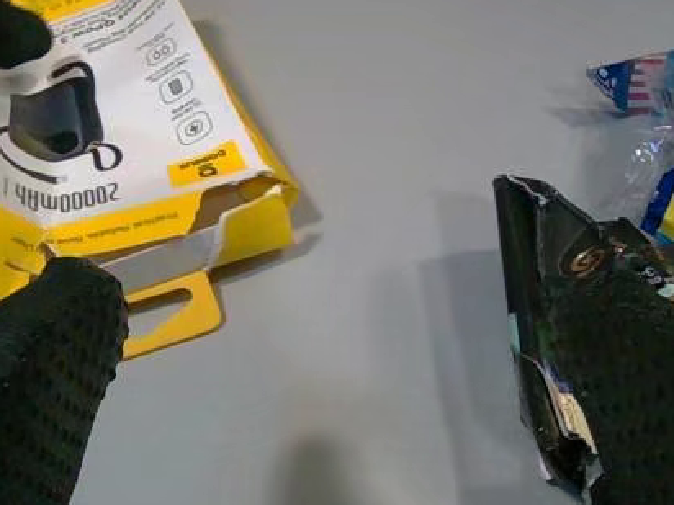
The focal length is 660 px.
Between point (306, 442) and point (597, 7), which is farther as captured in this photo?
point (597, 7)

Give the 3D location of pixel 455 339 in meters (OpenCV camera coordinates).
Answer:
(0.032, 0.024, 0.185)

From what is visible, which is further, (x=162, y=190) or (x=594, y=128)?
(x=594, y=128)

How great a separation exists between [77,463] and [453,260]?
14.6cm

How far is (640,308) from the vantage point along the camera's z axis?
0.08m

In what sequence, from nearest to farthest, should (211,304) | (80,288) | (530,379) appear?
(80,288), (530,379), (211,304)

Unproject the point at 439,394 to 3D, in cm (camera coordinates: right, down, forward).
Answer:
(2.6, 3.6, 17.1)

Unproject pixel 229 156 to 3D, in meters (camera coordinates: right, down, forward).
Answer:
(-0.035, -0.031, 0.208)

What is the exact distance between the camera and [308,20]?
0.34 meters

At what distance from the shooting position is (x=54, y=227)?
189 mm

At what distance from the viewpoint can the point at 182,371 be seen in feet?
0.58

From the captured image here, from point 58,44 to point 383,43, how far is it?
15.3 centimetres

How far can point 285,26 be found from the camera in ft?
1.12

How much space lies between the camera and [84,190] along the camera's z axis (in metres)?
0.20

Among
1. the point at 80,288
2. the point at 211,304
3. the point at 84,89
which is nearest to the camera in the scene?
the point at 80,288

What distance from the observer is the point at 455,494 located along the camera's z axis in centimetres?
15.1

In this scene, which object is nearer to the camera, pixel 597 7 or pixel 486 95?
pixel 486 95

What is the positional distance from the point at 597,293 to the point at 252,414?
0.10m

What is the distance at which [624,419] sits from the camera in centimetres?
8.6

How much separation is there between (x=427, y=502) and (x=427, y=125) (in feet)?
0.53

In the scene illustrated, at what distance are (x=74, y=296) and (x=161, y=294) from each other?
117 mm

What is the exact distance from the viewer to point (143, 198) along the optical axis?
0.644 feet
